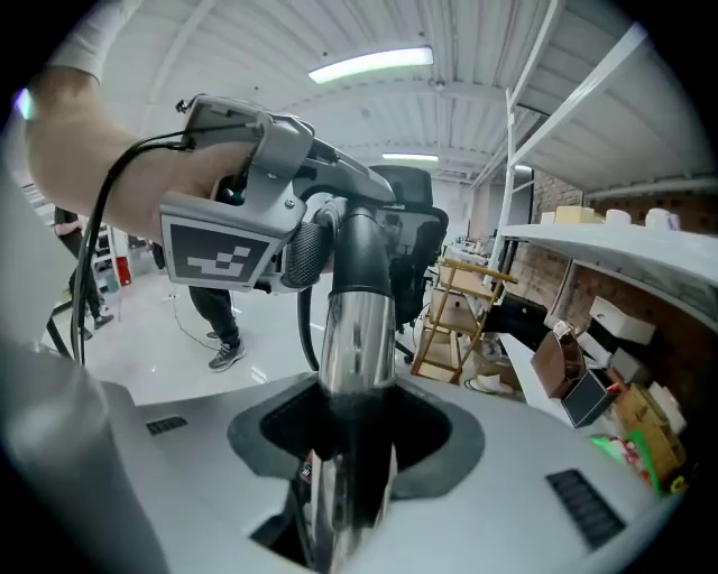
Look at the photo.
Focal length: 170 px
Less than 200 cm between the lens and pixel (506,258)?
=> Yes.
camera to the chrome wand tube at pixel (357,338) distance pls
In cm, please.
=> It's about 7.7 cm away.
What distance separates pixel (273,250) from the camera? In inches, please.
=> It's 3.1 in away.
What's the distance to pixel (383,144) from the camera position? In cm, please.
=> Roughly 314.6 cm.
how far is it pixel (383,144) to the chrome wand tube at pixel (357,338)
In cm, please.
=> They're about 462.9 cm apart.
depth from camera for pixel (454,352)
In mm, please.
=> About 1100 mm from the camera.
